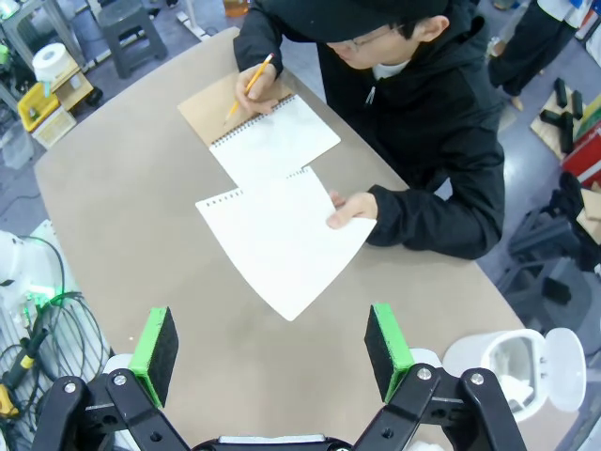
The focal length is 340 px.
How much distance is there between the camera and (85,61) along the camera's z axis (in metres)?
1.76

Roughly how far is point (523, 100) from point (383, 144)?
1.83 m

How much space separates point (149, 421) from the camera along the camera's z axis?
0.235ft

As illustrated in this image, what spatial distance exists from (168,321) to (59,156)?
722mm

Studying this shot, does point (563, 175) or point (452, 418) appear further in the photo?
point (563, 175)

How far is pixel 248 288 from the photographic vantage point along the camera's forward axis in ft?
1.78

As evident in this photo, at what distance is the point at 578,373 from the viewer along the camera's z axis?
0.28m

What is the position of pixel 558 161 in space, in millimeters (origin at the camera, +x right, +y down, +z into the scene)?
(1613, -451, 1672)

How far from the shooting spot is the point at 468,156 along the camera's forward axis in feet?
1.66

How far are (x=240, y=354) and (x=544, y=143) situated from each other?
7.062 feet

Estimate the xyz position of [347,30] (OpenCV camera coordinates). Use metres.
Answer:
(0.049, -0.210, 0.308)

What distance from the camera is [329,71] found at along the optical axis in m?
0.69

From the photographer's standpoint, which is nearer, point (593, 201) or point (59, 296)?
point (59, 296)

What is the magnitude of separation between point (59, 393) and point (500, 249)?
1790 millimetres

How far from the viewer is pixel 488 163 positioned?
0.51 metres

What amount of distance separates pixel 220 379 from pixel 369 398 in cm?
23.9

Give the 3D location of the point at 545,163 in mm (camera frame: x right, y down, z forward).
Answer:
(1478, -419, 1663)

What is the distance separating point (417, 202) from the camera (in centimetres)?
51.3

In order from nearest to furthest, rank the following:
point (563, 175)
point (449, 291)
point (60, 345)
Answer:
point (449, 291) → point (60, 345) → point (563, 175)

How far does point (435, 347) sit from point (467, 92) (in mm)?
416

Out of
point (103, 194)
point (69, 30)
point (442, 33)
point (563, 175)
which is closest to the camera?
point (442, 33)

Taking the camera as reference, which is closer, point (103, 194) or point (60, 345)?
point (103, 194)

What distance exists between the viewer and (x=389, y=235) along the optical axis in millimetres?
505
